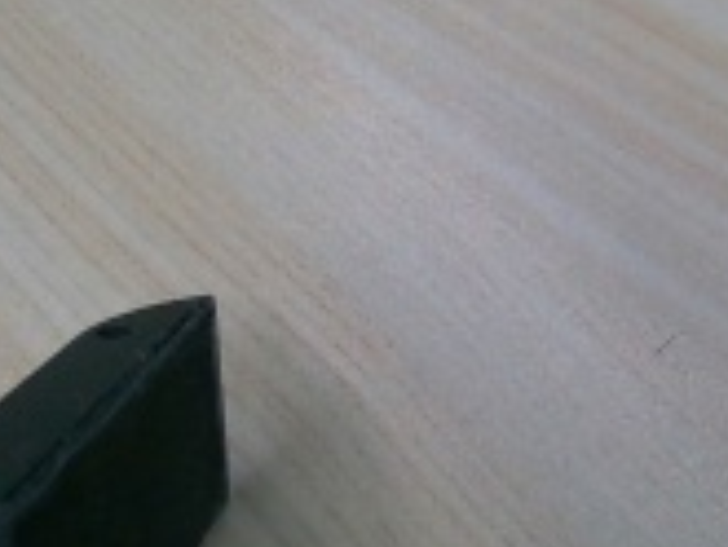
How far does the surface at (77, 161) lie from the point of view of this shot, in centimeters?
13.0

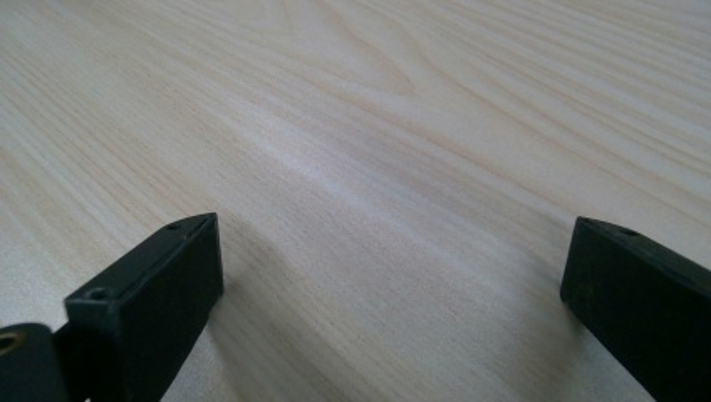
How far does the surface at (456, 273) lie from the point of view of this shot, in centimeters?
10.1

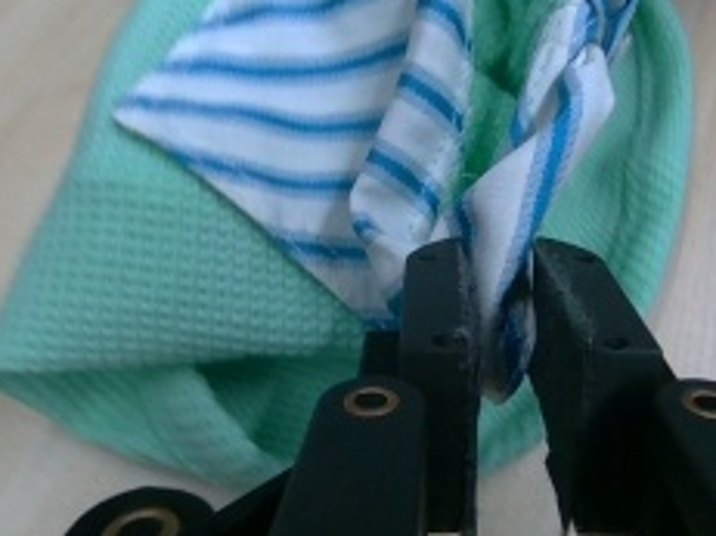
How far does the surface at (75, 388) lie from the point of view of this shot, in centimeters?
14.1

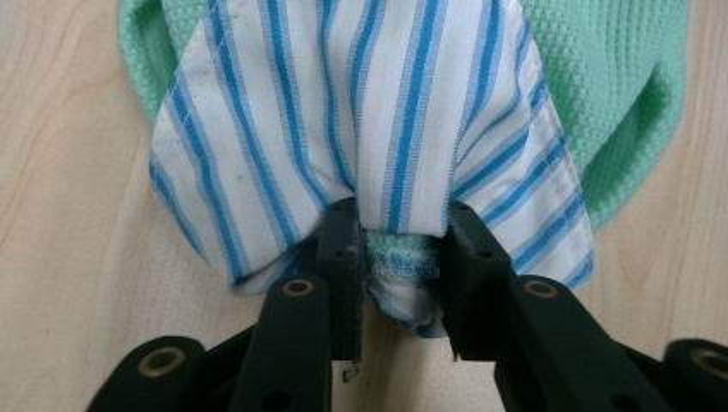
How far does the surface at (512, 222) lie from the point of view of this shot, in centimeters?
9.2

